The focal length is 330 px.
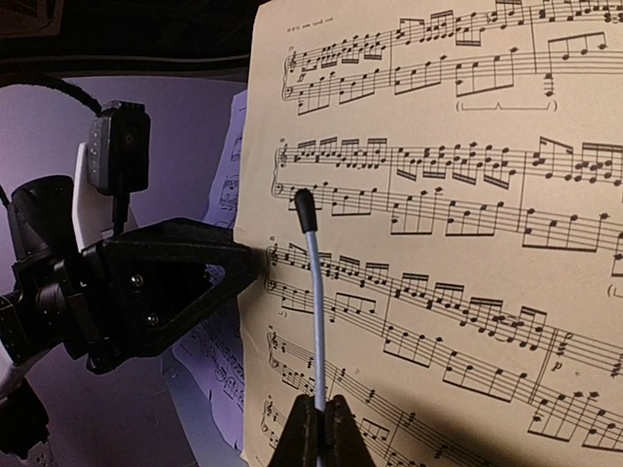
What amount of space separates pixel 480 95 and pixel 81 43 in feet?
10.26

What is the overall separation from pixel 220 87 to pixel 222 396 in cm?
71.6

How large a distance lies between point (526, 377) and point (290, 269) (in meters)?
0.12

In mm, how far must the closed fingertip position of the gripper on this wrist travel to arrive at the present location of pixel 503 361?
57

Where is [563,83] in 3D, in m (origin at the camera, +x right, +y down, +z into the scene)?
(0.070, -0.042, 0.069)

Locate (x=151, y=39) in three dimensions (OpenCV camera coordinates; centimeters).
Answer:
(-148.9, -173.4, 237.7)

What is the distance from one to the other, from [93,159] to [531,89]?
20.5cm

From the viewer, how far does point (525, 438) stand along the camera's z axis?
0.07 meters

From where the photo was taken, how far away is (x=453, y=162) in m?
0.10

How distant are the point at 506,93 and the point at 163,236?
162 mm

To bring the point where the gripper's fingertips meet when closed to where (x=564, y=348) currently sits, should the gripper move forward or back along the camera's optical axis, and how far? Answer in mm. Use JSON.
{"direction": "back", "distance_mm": 23}

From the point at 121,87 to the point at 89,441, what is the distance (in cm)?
79.9

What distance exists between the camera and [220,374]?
247 millimetres

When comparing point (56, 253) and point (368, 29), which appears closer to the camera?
point (368, 29)

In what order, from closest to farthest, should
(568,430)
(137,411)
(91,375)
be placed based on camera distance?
1. (568,430)
2. (91,375)
3. (137,411)

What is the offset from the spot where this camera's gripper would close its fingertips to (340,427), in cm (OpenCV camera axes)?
(0.4, -0.7, -2.1)

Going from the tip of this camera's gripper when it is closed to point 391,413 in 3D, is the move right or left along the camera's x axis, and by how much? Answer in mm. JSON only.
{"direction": "right", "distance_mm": 27}

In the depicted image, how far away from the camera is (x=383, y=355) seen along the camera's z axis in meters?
0.12

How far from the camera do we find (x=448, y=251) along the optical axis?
0.10 m

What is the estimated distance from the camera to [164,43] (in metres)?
2.50

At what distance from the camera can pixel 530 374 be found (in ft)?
0.25

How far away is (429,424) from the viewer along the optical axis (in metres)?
0.10

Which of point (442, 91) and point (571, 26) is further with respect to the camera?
point (442, 91)

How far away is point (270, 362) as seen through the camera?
177 millimetres

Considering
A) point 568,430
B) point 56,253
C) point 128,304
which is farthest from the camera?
point 56,253

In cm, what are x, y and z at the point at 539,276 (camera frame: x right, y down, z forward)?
(6.4, 1.3, 7.9)

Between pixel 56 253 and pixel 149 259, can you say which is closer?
pixel 149 259
